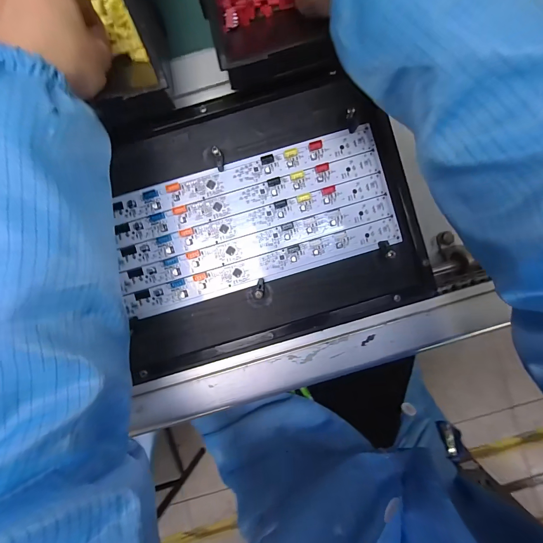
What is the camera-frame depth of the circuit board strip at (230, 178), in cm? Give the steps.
Edges: (113, 189), (379, 163)
True size across the view ≈ 25.9 cm
Size in pixels = √((379 - 113)² + (189 - 163)²) = 267 px
Focal length ≈ 290 px
Depth = focal length × true size / size in pixels = 290 × 25.9 / 267 = 28.1 cm
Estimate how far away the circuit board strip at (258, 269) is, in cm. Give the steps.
Edges: (125, 297), (401, 239)
True size across the view ≈ 27.6 cm
Size in pixels = √((401 - 125)² + (297 - 239)²) = 282 px
Depth = focal length × true size / size in pixels = 290 × 27.6 / 282 = 28.4 cm
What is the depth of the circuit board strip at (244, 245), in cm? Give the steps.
Edges: (121, 272), (391, 202)
True size across the view ≈ 27.3 cm
Size in pixels = √((391 - 121)² + (272 - 202)²) = 279 px
Depth = focal length × true size / size in pixels = 290 × 27.3 / 279 = 28.4 cm
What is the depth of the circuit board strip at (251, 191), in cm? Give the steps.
Edges: (116, 239), (382, 173)
True size across the view ≈ 26.5 cm
Size in pixels = √((382 - 116)² + (239 - 173)²) = 274 px
Depth = focal length × true size / size in pixels = 290 × 26.5 / 274 = 28.0 cm
